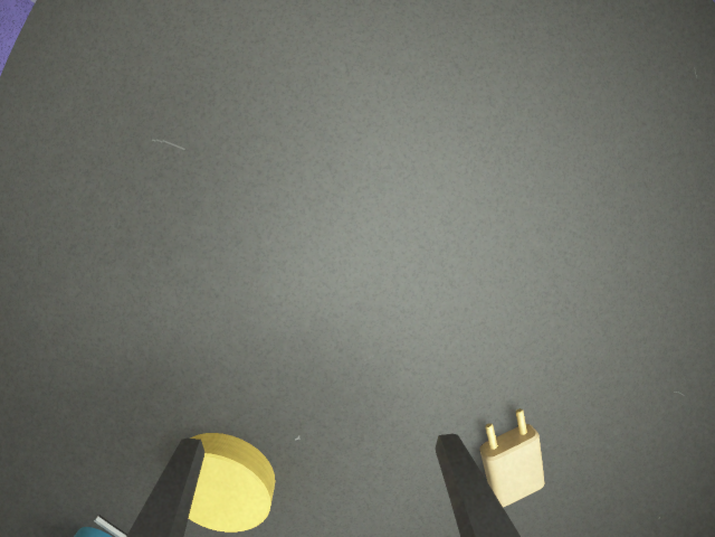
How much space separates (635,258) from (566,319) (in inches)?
2.45

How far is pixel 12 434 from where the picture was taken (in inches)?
6.91

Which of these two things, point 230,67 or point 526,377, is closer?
point 230,67

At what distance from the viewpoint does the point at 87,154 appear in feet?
0.513

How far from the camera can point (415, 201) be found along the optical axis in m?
0.174

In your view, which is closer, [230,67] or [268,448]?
[230,67]

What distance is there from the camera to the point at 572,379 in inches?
7.72

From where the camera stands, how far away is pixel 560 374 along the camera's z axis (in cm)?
19.5

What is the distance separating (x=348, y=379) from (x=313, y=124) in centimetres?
12.5

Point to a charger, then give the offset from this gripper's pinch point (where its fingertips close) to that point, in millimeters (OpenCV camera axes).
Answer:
[513,461], offset (100, 55, 82)

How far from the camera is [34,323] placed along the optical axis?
166mm

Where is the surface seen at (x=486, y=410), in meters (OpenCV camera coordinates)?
(0.074, 0.078, 0.194)

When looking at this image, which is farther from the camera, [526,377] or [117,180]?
[526,377]

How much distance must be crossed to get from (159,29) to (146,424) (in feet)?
0.722

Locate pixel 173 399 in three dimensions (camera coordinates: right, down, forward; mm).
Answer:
(-99, 72, 179)

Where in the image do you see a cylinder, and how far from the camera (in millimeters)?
(231, 484), 165 millimeters

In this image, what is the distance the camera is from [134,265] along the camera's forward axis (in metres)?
0.167

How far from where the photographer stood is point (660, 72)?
173 millimetres

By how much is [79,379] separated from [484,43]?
11.60 inches
